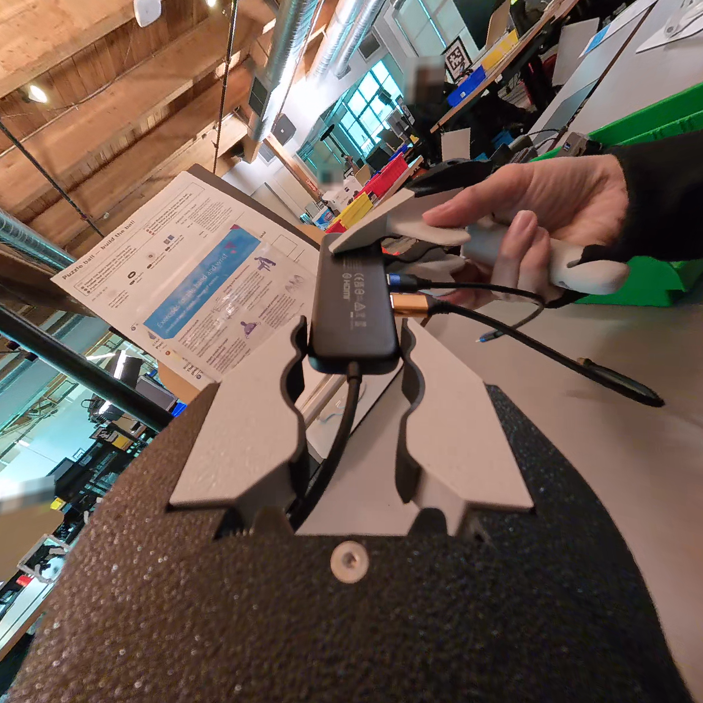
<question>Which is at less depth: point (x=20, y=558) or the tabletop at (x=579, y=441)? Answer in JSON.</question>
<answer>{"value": "tabletop at (x=579, y=441)"}</answer>
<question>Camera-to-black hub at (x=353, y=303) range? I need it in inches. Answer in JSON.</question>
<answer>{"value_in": 5.7}</answer>
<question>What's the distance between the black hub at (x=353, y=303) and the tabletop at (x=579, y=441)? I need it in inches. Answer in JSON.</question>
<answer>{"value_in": 9.5}</answer>
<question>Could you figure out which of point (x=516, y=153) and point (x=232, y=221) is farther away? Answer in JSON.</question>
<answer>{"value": "point (x=516, y=153)"}</answer>
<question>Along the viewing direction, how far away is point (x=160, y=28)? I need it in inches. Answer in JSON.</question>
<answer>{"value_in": 132.4}</answer>
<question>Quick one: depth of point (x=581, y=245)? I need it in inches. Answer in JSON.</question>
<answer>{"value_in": 7.1}</answer>
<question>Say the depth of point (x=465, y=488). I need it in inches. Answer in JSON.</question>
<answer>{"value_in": 2.6}</answer>
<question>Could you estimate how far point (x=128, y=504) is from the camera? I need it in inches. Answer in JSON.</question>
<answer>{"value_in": 2.4}</answer>
